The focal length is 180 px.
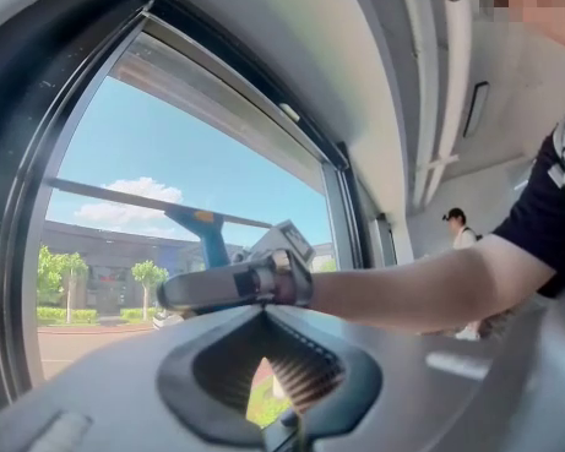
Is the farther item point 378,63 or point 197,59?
point 378,63

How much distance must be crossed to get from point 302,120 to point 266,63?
187 millimetres

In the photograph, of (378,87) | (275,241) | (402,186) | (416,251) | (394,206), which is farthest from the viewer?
(416,251)

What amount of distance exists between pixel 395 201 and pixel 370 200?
39.6 cm

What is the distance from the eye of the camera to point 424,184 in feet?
6.201

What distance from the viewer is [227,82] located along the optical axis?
0.360 metres

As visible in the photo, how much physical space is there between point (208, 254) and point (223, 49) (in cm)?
35.3

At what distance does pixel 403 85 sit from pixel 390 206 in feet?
4.705

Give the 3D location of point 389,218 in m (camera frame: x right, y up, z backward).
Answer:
(1.554, 0.092, -2.566)

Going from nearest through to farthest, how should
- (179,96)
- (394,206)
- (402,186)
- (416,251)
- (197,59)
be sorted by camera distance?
(197,59)
(179,96)
(402,186)
(394,206)
(416,251)

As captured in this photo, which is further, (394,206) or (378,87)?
(394,206)

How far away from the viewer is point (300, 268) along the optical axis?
19.7 centimetres

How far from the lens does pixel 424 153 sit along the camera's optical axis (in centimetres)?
127.6

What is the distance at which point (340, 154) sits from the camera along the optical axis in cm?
68.3

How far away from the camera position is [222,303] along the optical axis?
13.8 centimetres

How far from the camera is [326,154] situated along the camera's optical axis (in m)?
0.628

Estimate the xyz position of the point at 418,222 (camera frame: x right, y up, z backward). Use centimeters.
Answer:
(239.4, 3.6, -295.1)

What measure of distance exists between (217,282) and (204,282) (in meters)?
0.011

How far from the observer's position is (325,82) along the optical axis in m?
0.476

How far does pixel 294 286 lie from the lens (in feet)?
0.617

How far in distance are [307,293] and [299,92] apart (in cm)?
58.3

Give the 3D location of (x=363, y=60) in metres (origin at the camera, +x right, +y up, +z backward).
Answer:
(0.248, 0.463, -0.401)

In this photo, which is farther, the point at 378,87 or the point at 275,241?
the point at 378,87
